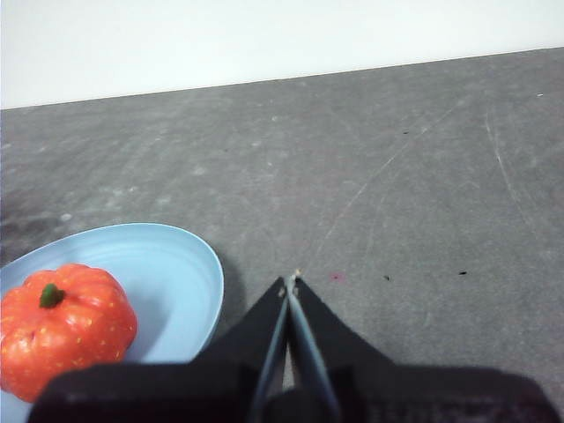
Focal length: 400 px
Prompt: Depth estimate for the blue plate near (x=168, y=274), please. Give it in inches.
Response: 12.4 in.

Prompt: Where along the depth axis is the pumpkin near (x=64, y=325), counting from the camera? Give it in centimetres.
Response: 21.3 cm.

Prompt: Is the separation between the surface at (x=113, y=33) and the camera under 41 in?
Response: Yes.

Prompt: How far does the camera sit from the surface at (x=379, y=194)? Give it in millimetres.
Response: 377 mm.

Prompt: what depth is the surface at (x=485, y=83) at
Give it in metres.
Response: 0.581 m.

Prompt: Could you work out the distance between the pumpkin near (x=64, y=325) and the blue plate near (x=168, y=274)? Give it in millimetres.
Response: 106 mm.

